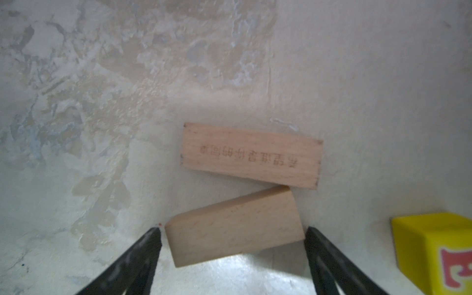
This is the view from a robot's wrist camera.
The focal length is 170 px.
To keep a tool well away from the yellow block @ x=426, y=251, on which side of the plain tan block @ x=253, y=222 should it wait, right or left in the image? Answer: left
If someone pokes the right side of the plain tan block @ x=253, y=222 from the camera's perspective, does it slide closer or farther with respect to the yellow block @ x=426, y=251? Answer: farther
